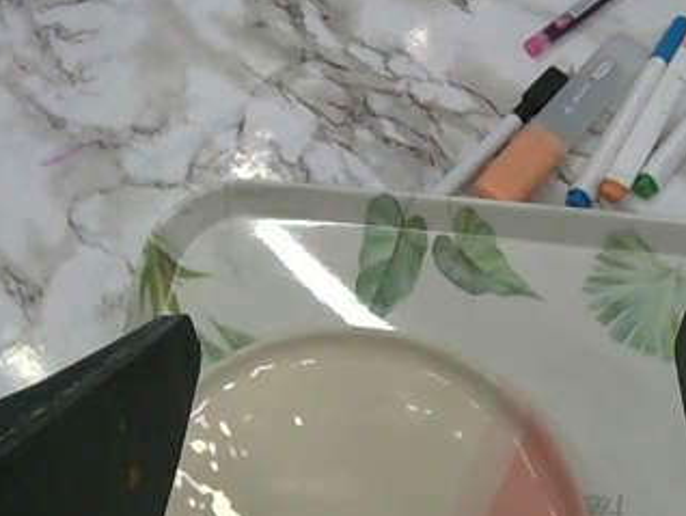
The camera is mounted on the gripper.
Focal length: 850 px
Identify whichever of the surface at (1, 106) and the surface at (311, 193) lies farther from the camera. surface at (1, 106)
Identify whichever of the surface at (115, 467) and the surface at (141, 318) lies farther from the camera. surface at (141, 318)
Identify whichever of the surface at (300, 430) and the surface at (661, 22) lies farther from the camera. surface at (661, 22)
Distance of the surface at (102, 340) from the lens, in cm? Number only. 41.5
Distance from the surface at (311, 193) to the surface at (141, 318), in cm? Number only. 9.5
